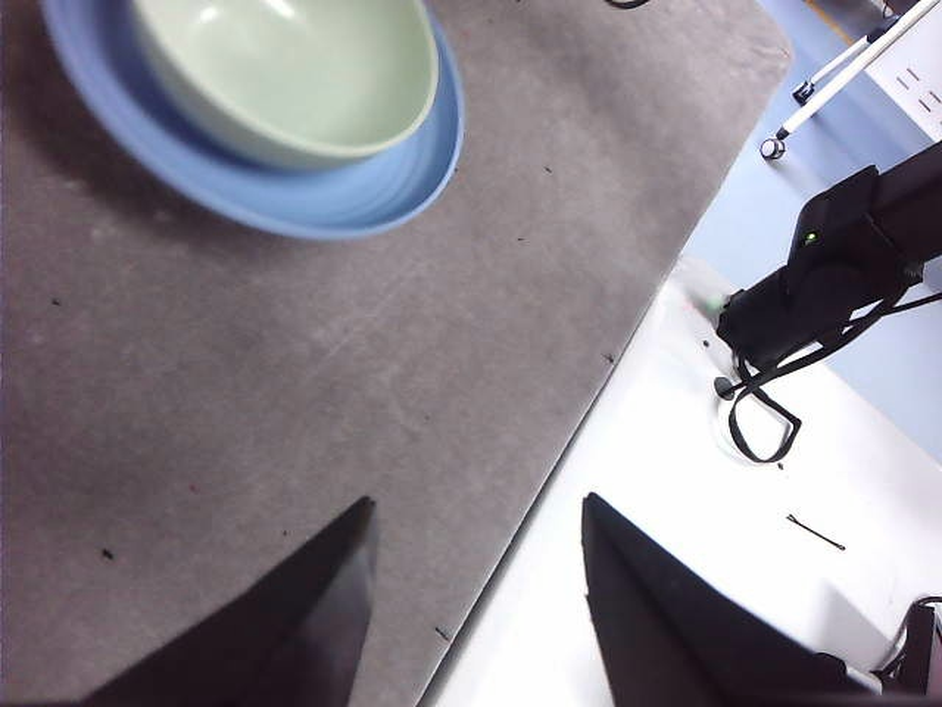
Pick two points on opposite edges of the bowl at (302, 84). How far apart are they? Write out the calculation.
Actual span ~ 16.1 cm
Edge pixels: (161, 84), (436, 84)
Span in the image = 436 - 161 = 275 px
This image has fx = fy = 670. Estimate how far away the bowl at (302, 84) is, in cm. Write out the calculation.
Depth = focal length * actual span / span in the image = 670 * 16.1 / 275 = 39.2 cm
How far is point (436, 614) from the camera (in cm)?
34.0
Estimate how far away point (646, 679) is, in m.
0.09
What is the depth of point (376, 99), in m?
0.44
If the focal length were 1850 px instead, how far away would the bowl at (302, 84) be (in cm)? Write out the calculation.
Depth = focal length * actual span / span in the image = 1850 * 16.1 / 275 = 108.3 cm
